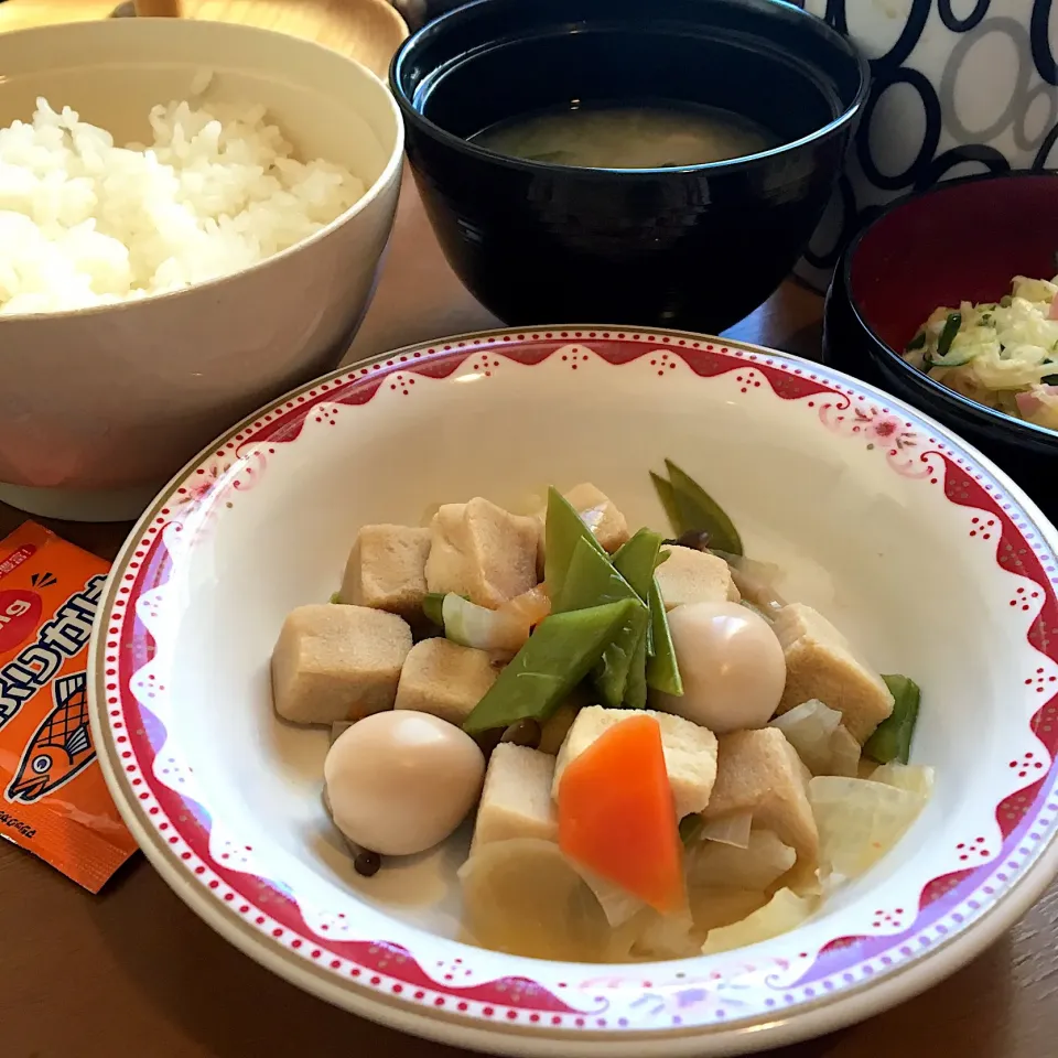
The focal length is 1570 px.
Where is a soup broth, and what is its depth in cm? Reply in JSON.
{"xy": [627, 136], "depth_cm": 40.8}
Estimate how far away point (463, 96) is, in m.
0.400
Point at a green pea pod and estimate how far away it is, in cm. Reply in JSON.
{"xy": [549, 666], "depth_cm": 30.0}
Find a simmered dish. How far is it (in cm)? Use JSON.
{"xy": [598, 727], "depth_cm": 28.9}
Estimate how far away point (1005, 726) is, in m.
0.285
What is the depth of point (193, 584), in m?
0.309
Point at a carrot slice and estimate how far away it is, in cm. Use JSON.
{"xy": [625, 814], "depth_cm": 27.7}
